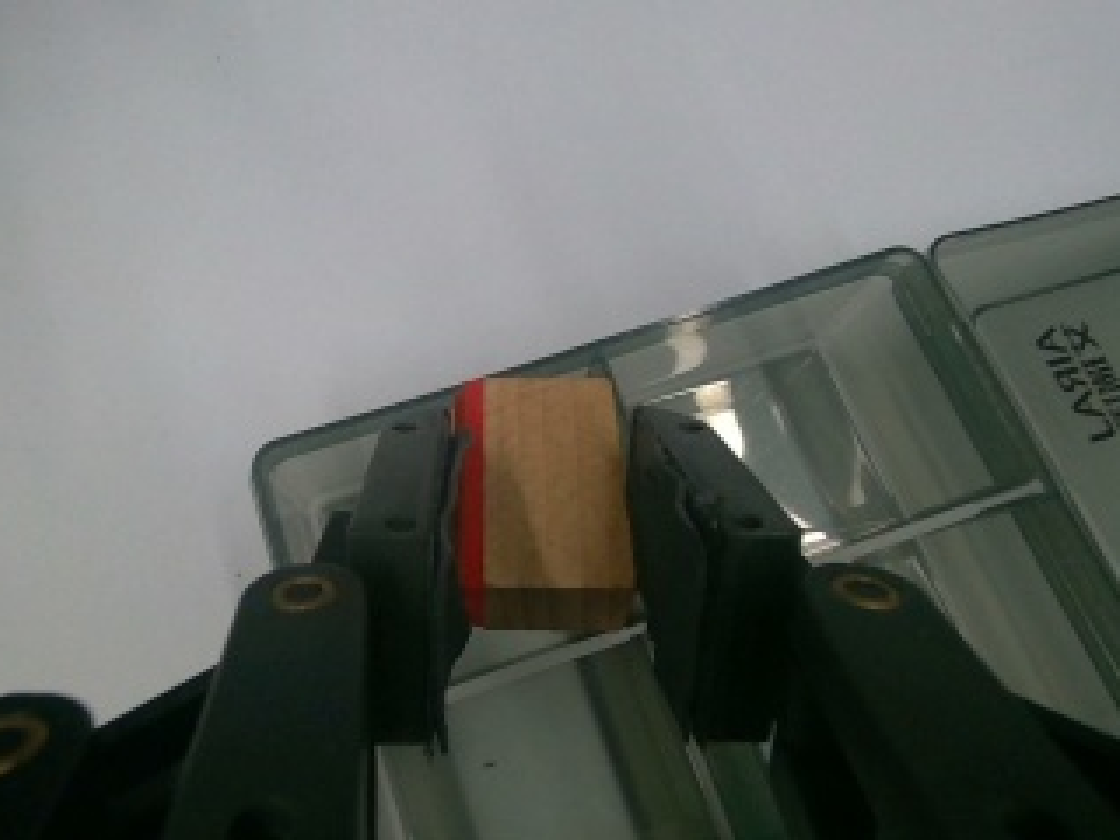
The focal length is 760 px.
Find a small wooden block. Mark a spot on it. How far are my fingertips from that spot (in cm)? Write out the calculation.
Where the fingertips would meet: at (538, 464), depth ≈ 11.2 cm
Small wooden block: at (544, 505), depth ≈ 8.8 cm
Forward = object depth - fingertip depth = 8.8 - 11.2 = -2.4 cm
Right of the fingertips ≈ -0.1 cm
Down from the fingertips ≈ 0.3 cm
Distance = √(forward² + right² + down²) = √((-2.4)² + (-0.1)² + 0.3²) = 2.4 cm
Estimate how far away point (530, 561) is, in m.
0.08
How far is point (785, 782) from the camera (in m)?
0.07
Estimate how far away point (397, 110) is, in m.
0.20
